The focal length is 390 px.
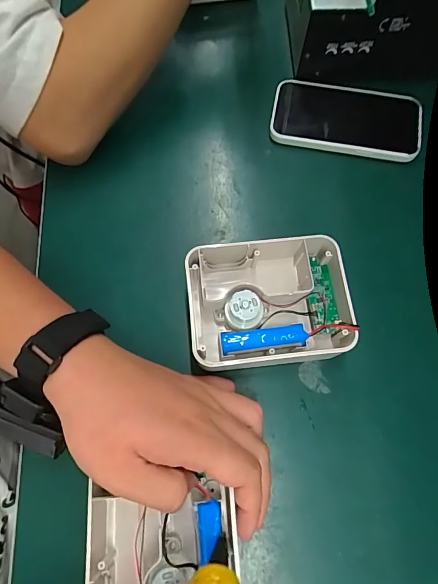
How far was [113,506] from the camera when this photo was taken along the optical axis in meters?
0.293

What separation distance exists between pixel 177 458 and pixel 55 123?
0.284 metres

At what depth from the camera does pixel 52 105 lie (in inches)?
12.57

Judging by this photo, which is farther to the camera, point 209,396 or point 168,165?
point 168,165

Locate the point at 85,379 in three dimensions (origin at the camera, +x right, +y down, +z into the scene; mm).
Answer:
(-85, 55, 248)

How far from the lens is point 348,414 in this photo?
322mm

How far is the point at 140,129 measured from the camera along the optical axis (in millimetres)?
414

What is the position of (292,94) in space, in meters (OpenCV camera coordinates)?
(0.078, -0.210, 0.416)

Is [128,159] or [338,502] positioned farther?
[128,159]

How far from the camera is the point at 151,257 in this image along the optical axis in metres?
0.368

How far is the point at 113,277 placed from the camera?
0.368 m

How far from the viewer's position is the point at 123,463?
233 mm

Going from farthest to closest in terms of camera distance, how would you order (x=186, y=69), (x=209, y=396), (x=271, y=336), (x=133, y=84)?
1. (x=186, y=69)
2. (x=133, y=84)
3. (x=271, y=336)
4. (x=209, y=396)

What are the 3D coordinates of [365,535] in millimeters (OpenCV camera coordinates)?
(109, 181, 291)

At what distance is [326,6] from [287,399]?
1.140 feet

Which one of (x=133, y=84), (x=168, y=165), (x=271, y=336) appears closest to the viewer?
(x=271, y=336)

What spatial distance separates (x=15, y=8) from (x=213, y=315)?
0.274 metres

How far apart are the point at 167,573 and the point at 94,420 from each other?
0.112 m

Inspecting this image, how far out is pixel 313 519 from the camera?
29.5cm

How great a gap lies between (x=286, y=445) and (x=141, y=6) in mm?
370

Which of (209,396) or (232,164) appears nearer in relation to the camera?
(209,396)

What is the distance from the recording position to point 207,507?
0.271 m

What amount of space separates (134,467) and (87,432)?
36 millimetres
